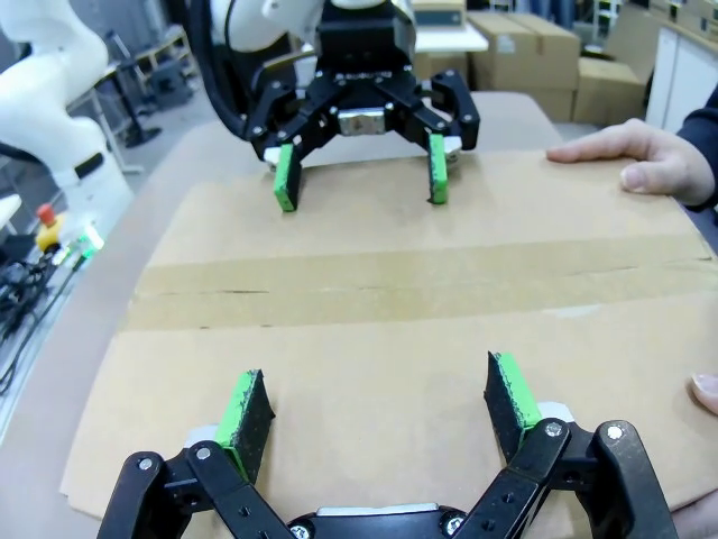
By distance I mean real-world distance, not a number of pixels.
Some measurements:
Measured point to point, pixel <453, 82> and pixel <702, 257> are 19.2 cm apart.
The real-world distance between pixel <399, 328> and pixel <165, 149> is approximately 311.7 cm.
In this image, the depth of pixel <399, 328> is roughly 16.3 cm.
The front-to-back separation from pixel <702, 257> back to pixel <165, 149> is 257.1 cm.
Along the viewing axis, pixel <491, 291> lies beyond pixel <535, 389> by 3.6 cm.
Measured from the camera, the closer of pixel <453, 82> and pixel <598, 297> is pixel <598, 297>.
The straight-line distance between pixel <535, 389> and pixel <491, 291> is 5.0 cm.
